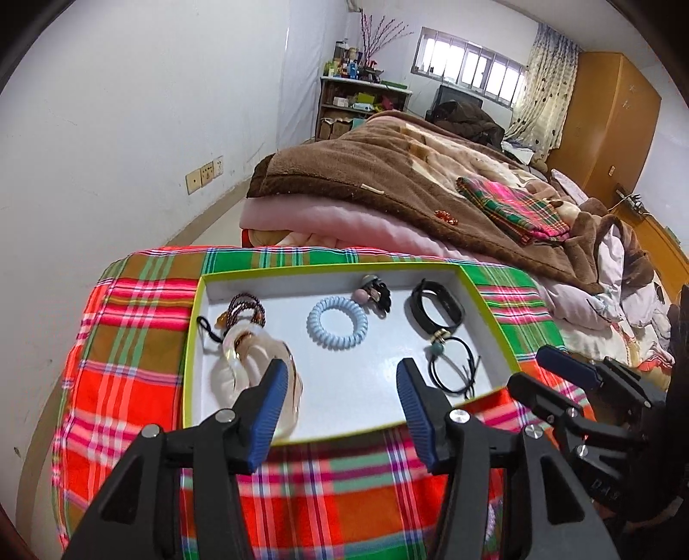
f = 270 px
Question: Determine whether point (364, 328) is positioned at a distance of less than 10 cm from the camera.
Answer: nope

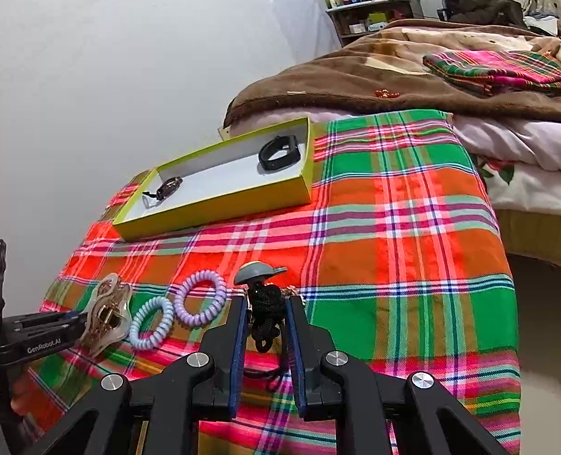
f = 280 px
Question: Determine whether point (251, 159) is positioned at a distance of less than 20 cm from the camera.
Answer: nope

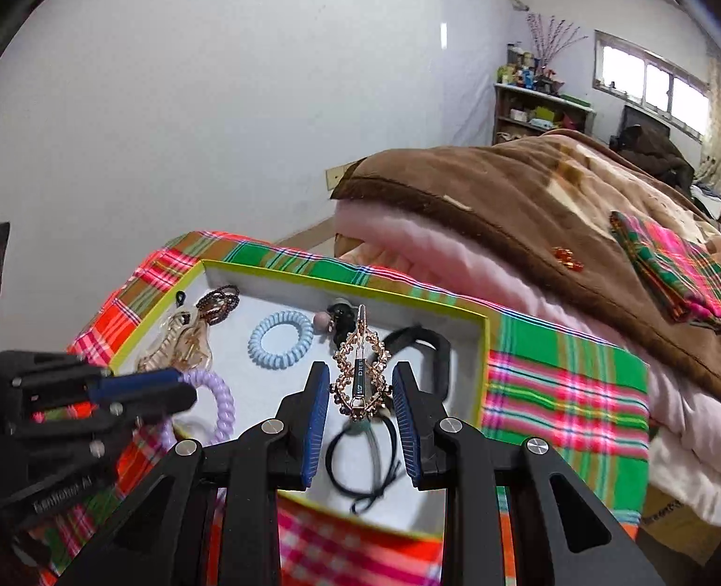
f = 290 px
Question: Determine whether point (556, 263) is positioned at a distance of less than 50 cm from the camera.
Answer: yep

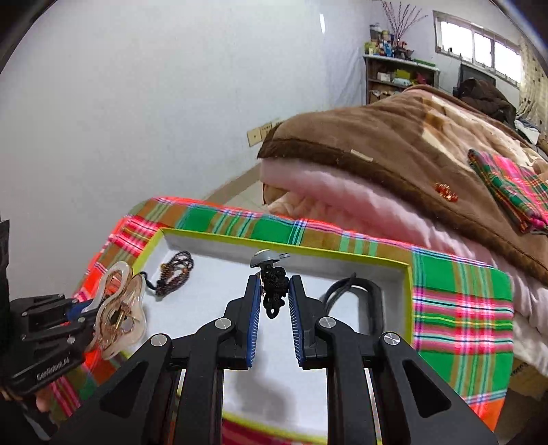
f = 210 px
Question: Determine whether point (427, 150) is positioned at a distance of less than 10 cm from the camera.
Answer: nope

